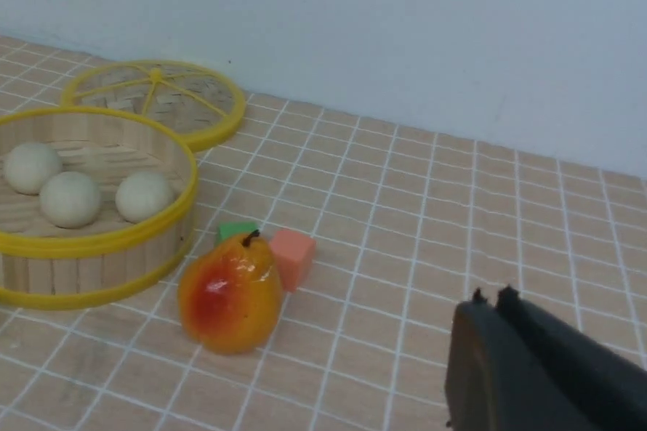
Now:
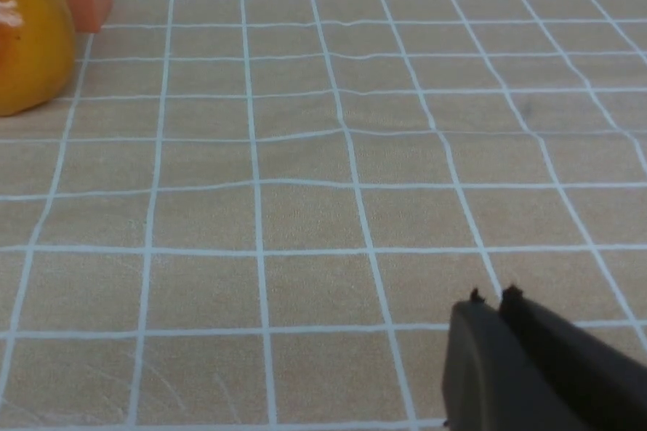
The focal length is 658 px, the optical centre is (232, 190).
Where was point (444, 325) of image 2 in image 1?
out of view
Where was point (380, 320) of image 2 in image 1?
out of view
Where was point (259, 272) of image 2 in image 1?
out of view
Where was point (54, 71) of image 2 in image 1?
[259, 337]
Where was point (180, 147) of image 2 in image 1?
[330, 422]
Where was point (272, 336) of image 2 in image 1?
out of view
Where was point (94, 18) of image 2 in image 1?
[294, 283]
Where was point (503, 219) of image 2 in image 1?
out of view
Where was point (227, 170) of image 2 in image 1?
out of view
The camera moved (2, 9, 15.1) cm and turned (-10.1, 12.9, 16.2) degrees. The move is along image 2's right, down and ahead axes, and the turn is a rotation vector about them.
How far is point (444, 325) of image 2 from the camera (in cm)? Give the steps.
In image 1: out of view, so can't triangulate
Depth: about 26.0 cm
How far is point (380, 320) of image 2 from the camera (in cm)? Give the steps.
In image 1: out of view, so can't triangulate
Depth: about 26.2 cm
